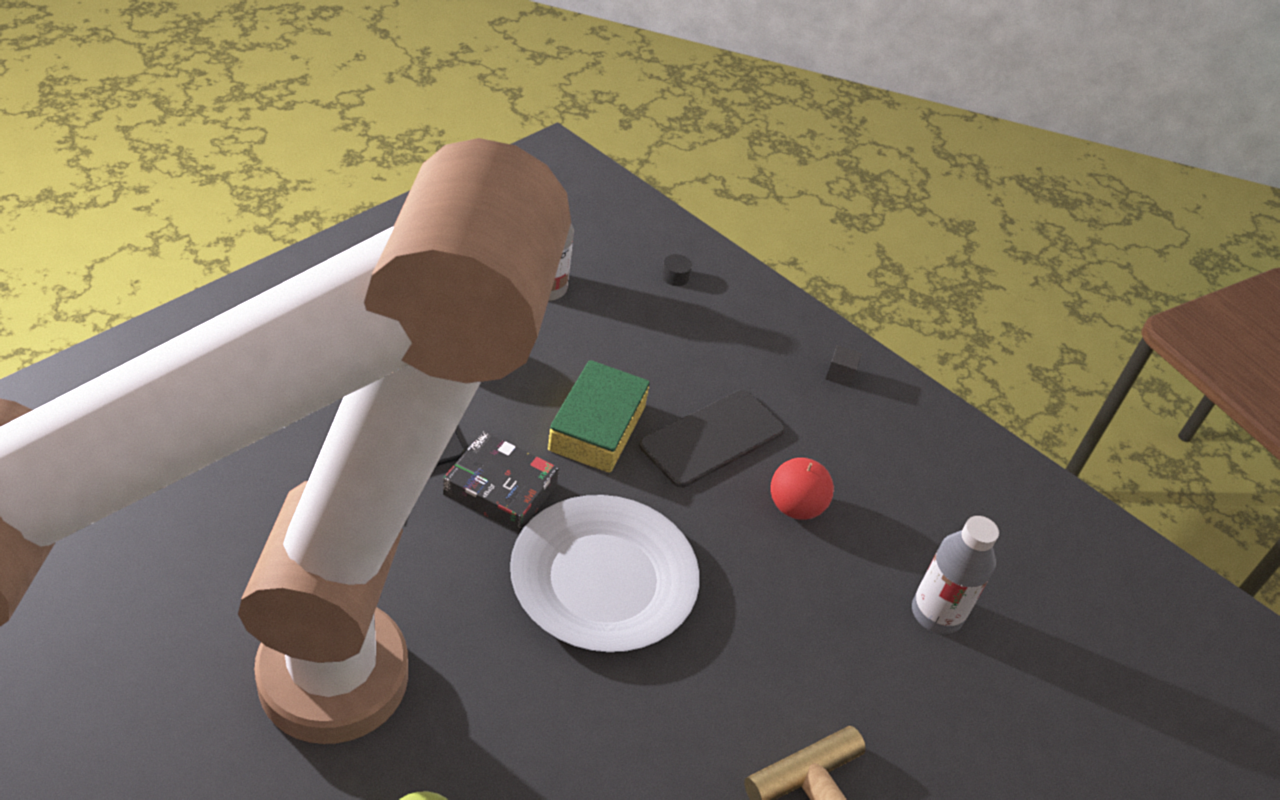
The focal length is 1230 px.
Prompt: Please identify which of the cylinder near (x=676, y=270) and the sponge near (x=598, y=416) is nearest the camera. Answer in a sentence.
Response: That's the sponge.

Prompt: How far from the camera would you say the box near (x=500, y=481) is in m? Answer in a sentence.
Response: I'd estimate 1.21 m.

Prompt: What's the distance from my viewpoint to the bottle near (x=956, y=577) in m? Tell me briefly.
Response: 1.13 m, roughly.

